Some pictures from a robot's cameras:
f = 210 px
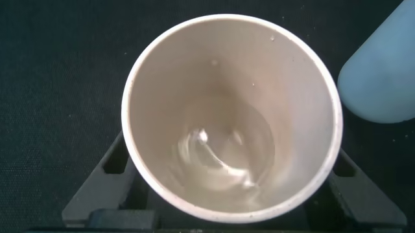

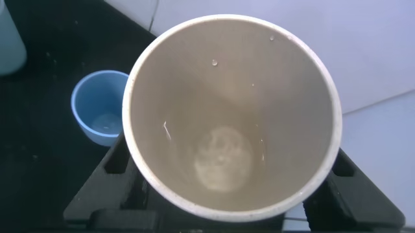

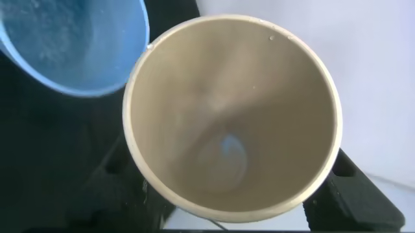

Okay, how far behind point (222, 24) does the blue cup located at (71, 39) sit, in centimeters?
Approximately 8.8cm.
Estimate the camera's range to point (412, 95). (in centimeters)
It's 31.6cm away.
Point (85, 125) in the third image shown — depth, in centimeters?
That's 22.6cm.
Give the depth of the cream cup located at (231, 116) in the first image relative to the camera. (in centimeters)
Estimated at 13.6cm.
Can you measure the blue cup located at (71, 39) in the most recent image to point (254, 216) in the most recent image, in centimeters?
They're about 19.8cm apart.
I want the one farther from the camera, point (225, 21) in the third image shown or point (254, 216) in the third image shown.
Point (225, 21) in the third image shown is the more distant one.
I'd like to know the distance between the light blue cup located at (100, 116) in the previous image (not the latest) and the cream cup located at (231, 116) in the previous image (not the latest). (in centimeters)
approx 24.4cm
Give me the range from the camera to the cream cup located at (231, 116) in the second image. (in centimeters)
Approximately 13.5cm.
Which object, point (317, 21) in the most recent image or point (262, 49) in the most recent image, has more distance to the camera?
Point (317, 21) in the most recent image, by depth.
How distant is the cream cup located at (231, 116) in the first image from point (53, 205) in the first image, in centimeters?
Straight line: 14.1cm.
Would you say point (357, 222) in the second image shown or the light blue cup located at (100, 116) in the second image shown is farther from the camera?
I think the light blue cup located at (100, 116) in the second image shown.
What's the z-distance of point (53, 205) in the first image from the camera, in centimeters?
14.8cm or so.
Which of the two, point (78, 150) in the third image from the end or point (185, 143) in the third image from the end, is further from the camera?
Point (78, 150) in the third image from the end, by depth.
